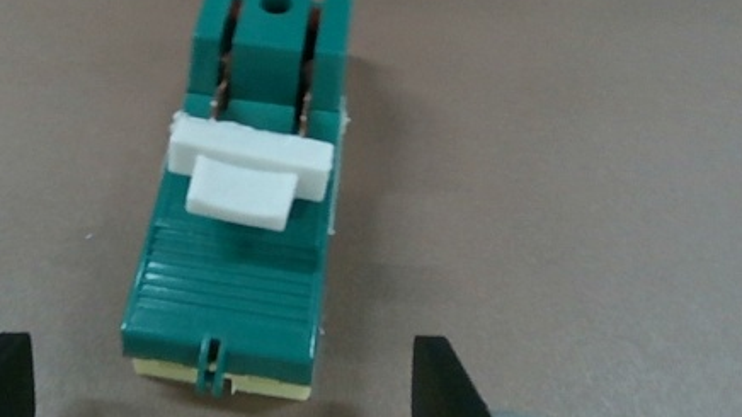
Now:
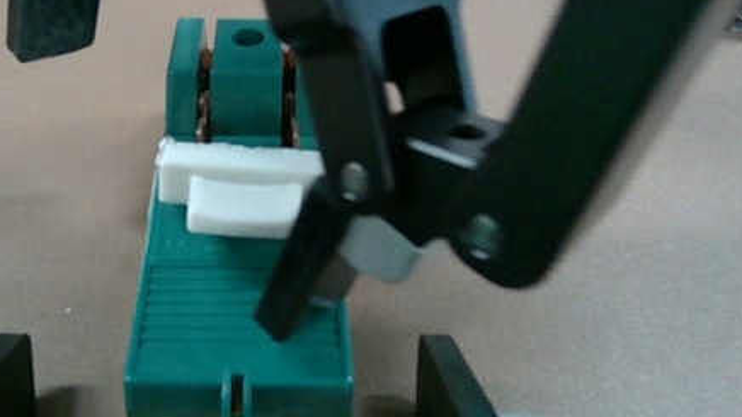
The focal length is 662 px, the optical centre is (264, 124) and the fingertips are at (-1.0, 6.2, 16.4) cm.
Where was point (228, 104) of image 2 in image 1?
[248, 71]
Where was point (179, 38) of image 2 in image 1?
out of view
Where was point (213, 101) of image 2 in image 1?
[234, 65]
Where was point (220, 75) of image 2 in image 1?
[242, 44]
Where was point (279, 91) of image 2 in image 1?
[298, 63]
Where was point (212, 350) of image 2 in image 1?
[197, 313]
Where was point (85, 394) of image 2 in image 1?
[96, 315]
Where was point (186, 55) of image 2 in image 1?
[212, 17]
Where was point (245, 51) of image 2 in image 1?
[270, 20]
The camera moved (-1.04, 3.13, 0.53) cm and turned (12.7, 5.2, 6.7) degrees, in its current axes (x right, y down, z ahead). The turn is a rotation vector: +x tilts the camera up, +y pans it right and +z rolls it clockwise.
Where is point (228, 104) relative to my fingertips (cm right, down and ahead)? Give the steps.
In image 1: (248, 71)
Lens distortion: small
Without the rotation = (248, 71) rotated by (-12.7, -5.2, -6.7) degrees = (190, 224)
Shift in y = 224 - 104 = 120 px
Pixels from centre = 224 - 124 = 100 px
Depth = (focal length · move down - pixels from centre · move ahead) / shift = (662 · 3.13 - 100 · 0.53) / 120 = (2072.06 - 53) / 120 = 2019.06 / 120 = 16.8 cm
Right of the camera = (x - centre x) · depth / focal length = (228 - 264) · 16.8 / 662 = -0.9 cm
Down from the camera = (y - centre y) · depth / focal length = (104 - 124) · 16.8 / 662 = -0.5 cm
Offset = (right, down, depth) - fingertips = (-0.9, -0.5, 16.8) - (-1.0, 6.2, 16.4) = (0.1, -6.7, 0.4) cm
Between the fingers? no
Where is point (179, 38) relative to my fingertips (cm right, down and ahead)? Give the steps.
In image 1: out of view, so can't triangulate
Estimated depth ≈ 17.6 cm
Right of the camera = (x - centre x) · depth / focal length = (179 - 264) · 17.6 / 662 = -2.3 cm
Down from the camera = (y - centre y) · depth / focal length = (38 - 124) · 17.6 / 662 = -2.3 cm
Offset = (right, down, depth) - fingertips = (-2.3, -2.3, 17.6) - (-1.0, 6.2, 16.4) = (-1.3, -8.5, 1.2) cm
Between the fingers? no
